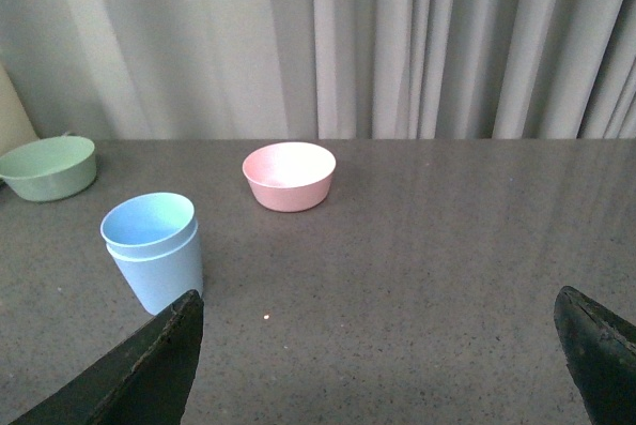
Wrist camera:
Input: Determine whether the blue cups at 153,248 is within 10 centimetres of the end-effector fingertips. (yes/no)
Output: no
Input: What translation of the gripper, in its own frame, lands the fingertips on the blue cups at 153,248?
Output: 16.3 centimetres to the left / 13.5 centimetres down / 20.5 centimetres forward
